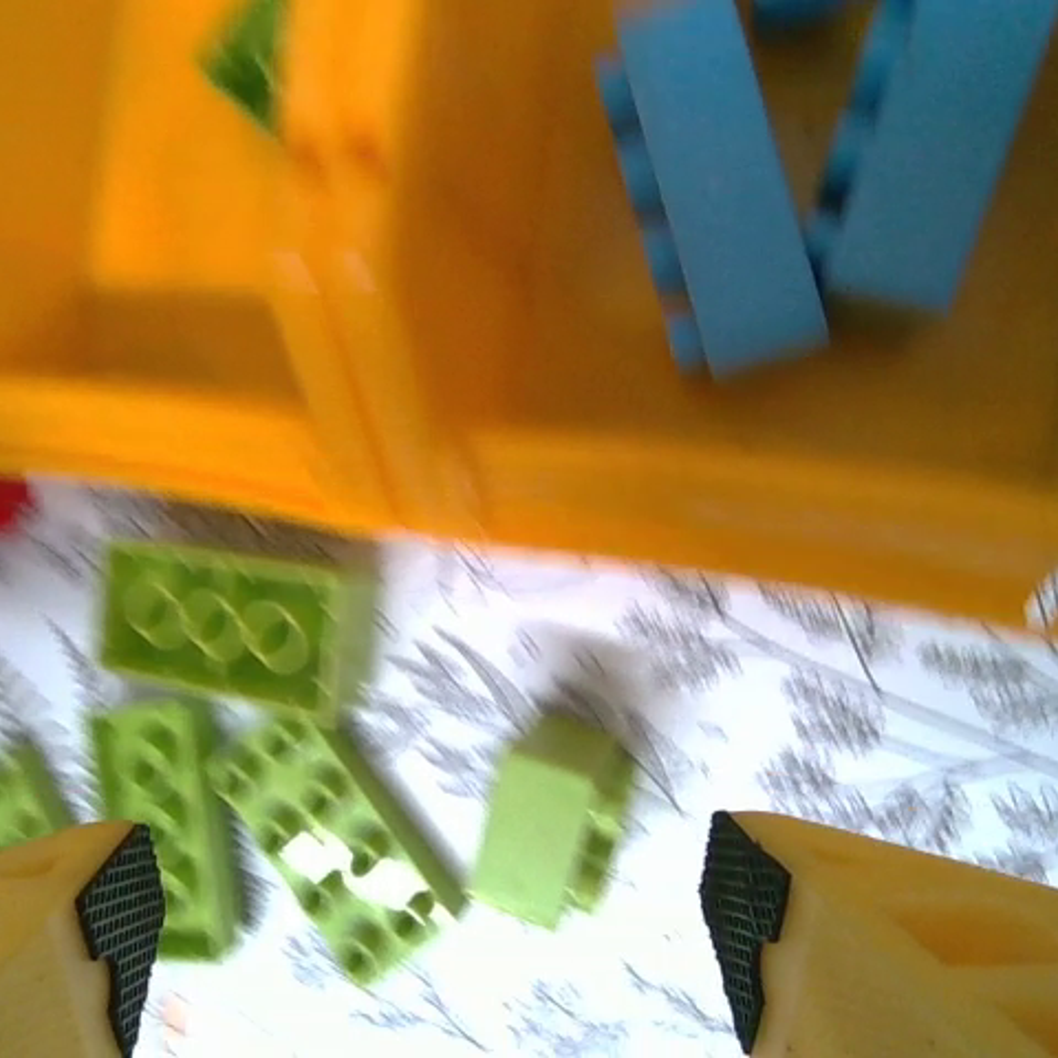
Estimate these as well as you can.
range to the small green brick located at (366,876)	0.192 m.
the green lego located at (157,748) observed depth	0.212 m.
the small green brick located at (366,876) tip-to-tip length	0.059 m.
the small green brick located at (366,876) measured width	0.032 m.
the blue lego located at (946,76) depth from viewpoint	0.130 m.
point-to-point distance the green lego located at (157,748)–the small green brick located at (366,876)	0.061 m.
